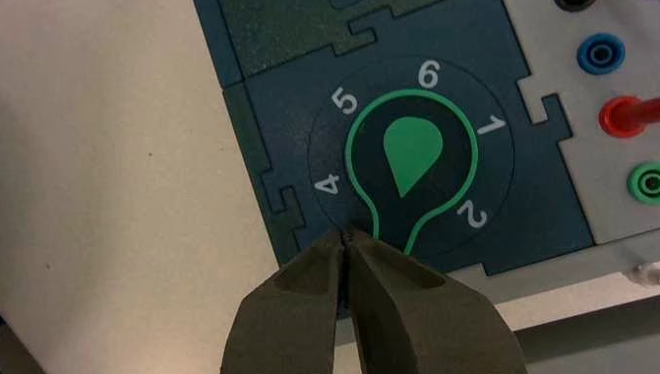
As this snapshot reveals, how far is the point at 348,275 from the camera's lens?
0.127m

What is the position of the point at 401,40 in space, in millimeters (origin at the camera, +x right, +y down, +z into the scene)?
(26, -53, 151)

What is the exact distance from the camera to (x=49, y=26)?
0.898 feet

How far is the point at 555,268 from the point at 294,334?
0.110 m

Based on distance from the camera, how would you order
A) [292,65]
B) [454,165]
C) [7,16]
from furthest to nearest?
[7,16] > [292,65] > [454,165]

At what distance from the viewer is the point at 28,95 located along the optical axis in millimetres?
279

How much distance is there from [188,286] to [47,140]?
0.141m

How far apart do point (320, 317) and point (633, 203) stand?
12.0cm

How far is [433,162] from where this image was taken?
13.5cm

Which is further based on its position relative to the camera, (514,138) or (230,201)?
(230,201)

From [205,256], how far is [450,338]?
0.211 metres

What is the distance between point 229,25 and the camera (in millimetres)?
162

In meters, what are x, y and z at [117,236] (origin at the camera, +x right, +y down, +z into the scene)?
(-0.139, 0.032, 0.270)

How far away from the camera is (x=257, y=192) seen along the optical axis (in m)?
0.163

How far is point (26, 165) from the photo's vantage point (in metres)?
0.281

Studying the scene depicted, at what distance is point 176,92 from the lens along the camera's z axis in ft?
0.849

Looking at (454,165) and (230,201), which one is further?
(230,201)

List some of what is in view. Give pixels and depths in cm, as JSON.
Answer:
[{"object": "knob", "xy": [410, 155], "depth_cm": 13.5}]
